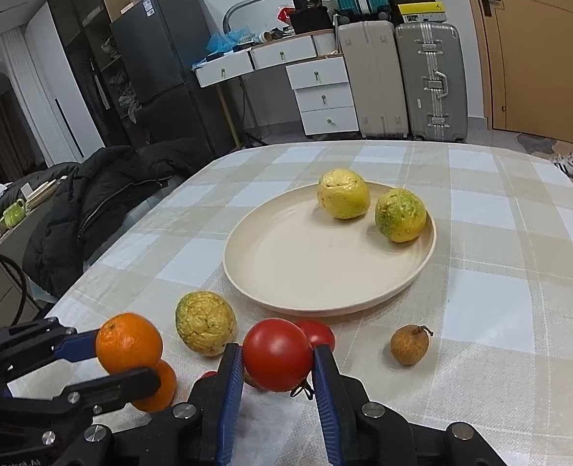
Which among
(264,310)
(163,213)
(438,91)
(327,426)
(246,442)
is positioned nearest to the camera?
(327,426)

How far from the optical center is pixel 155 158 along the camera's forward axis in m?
0.872

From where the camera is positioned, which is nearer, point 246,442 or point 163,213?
point 246,442

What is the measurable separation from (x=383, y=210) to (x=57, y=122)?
3641 mm

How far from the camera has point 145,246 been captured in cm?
39.7

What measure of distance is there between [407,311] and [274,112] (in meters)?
2.300

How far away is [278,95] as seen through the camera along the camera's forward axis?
7.026 ft

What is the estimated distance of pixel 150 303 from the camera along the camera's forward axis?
0.286 meters

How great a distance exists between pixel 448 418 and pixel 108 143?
3.270m

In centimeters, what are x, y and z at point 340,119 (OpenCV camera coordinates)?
(32.2, -68.9, 169.8)

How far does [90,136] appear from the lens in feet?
8.287

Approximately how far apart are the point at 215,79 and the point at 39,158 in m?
2.558

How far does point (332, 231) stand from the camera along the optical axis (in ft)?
1.000

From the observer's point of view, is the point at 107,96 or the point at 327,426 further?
the point at 107,96

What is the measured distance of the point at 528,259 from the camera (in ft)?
0.693

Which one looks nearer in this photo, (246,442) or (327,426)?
(327,426)

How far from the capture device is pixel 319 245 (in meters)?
0.292

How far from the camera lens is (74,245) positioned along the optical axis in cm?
62.5

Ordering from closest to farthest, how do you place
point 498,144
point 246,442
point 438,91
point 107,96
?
point 246,442
point 438,91
point 498,144
point 107,96

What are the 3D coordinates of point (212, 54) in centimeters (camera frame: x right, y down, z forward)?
(-47.9, -123.7, 174.1)

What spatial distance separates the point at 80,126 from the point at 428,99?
3.111m

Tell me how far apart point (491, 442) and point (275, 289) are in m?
0.205

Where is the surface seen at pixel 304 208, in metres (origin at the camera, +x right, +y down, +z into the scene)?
(0.021, -0.029, 0.349)
